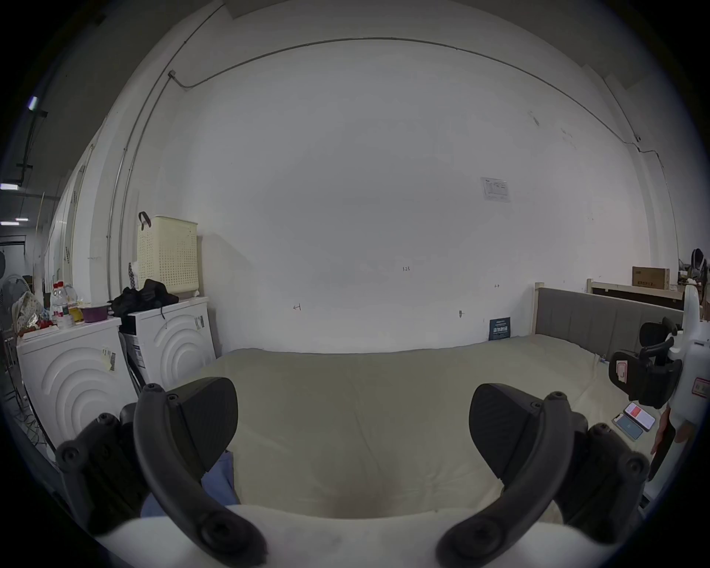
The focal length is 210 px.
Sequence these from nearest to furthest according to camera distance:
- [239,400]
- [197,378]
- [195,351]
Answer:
1. [239,400]
2. [197,378]
3. [195,351]

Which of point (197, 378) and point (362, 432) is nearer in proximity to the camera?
point (362, 432)

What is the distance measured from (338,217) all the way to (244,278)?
0.704 meters

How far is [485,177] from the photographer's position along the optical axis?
3.628 feet

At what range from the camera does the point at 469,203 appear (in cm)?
112.7

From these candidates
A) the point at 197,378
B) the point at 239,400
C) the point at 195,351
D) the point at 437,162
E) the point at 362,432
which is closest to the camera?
the point at 362,432

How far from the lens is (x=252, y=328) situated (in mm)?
1237

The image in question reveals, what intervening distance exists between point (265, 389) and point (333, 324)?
0.562m

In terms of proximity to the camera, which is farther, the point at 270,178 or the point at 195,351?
the point at 270,178

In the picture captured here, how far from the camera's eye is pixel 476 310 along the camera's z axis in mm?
1169

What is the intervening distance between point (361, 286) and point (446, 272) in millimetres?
507

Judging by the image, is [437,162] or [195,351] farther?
[437,162]

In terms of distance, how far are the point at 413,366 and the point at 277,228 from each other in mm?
1079

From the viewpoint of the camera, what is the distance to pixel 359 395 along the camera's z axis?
0.710 metres

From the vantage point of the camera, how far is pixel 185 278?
1026mm

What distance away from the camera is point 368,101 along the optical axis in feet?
3.578

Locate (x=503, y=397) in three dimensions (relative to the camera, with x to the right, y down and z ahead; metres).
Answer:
(0.058, 0.044, 0.061)

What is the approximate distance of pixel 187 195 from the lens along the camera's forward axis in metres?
1.194

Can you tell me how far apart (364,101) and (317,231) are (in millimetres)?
1014

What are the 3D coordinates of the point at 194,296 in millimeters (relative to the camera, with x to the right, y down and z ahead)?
(-1065, 78, 1122)

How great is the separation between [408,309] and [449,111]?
1.450 metres

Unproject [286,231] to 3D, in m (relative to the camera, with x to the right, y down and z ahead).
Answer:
(-0.414, -0.318, 1.186)

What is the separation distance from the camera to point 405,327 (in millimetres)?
1190
